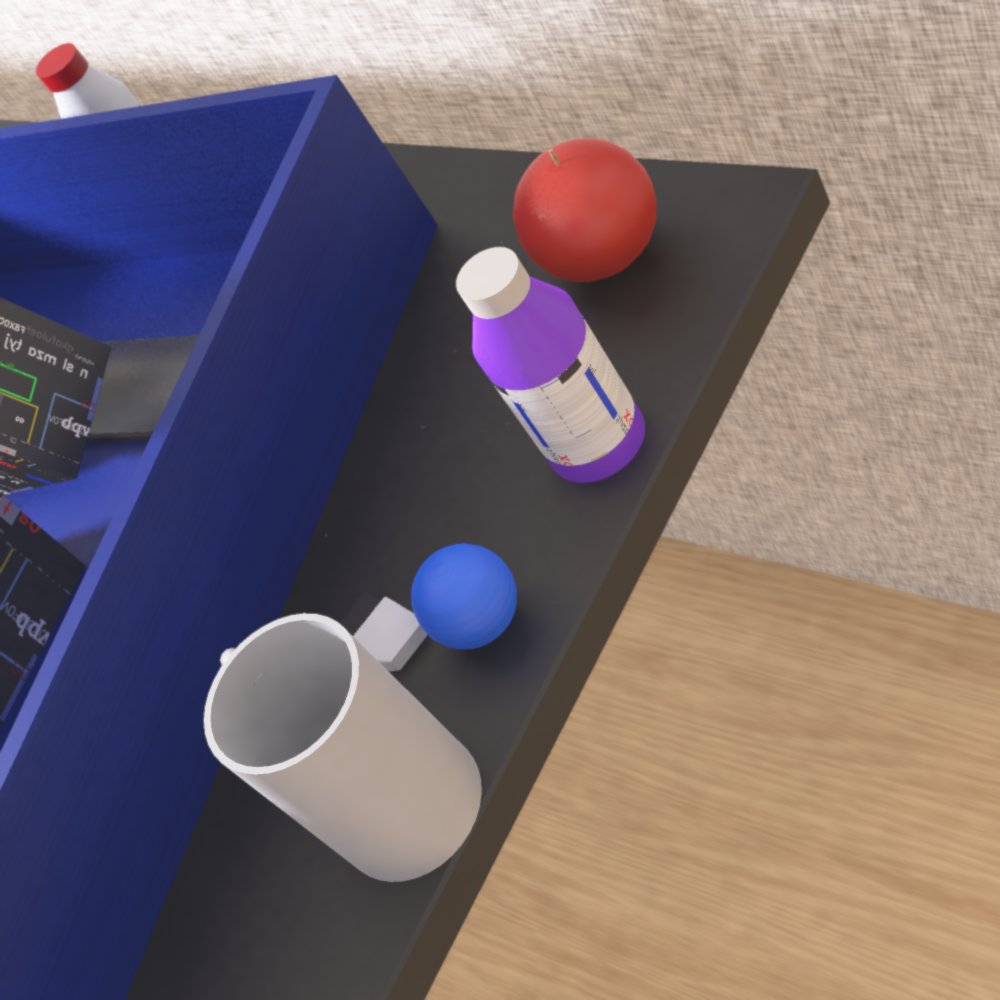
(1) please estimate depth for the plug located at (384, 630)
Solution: 29.9 in
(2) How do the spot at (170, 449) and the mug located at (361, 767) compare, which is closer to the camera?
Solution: The mug located at (361, 767)
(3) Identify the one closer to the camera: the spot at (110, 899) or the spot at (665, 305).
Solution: The spot at (110, 899)
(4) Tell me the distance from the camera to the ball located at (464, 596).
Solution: 27.9 in
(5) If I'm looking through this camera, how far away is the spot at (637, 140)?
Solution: 48.8 in
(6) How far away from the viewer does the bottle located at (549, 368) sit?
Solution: 27.9 in
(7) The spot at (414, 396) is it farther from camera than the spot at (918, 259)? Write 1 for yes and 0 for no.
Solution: 0
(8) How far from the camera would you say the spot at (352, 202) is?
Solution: 34.0 in
